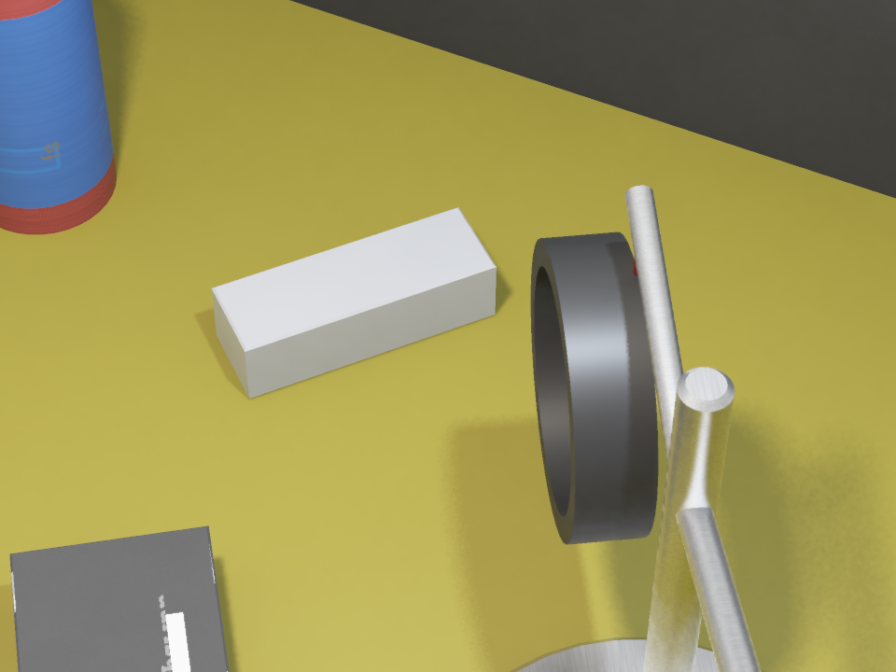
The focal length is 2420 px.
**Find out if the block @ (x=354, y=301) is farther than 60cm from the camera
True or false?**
True.

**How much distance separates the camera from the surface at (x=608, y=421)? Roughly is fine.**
68cm.

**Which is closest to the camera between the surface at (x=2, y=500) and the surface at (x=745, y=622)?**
The surface at (x=745, y=622).

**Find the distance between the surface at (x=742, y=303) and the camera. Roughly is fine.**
92cm.

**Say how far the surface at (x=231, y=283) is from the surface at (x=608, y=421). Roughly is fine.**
24cm.

